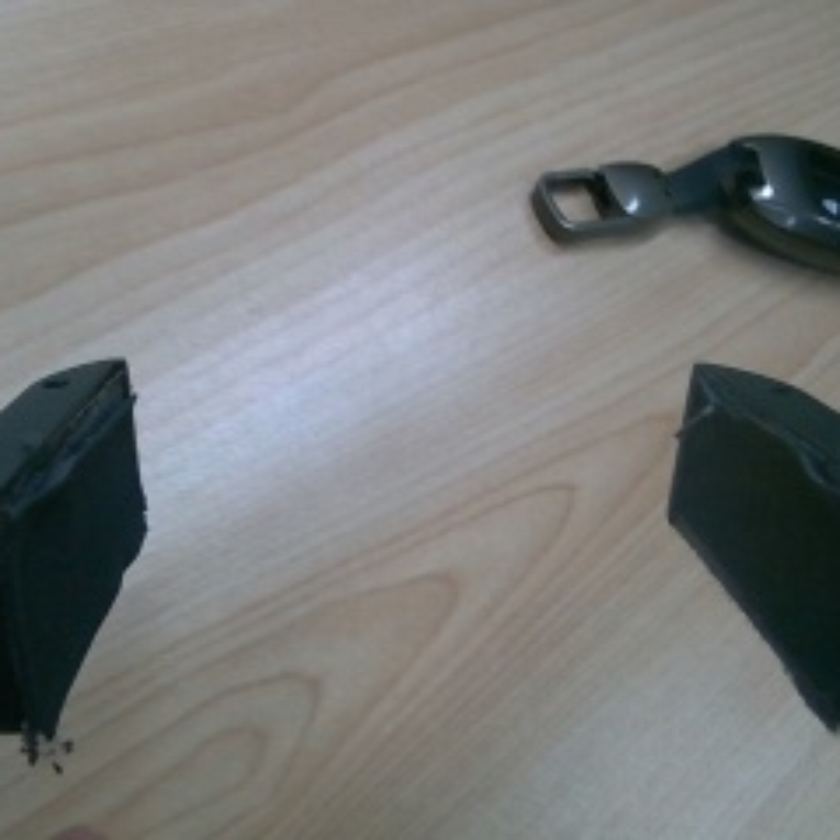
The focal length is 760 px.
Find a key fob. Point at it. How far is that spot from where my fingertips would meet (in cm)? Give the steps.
Where the fingertips would meet: at (394, 387), depth ≈ 10.8 cm
Key fob: at (824, 208), depth ≈ 22.3 cm
Forward = object depth - fingertip depth = 22.3 - 10.8 = 11.5 cm
Right of the fingertips ≈ 13.2 cm
Down from the fingertips ≈ -5.8 cm
Total distance = √(forward² + right² + down²) = √(11.5² + 13.2² + (-5.8)²) = 18.4 cm
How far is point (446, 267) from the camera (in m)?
0.195
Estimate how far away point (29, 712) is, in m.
0.075
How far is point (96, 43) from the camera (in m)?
0.189
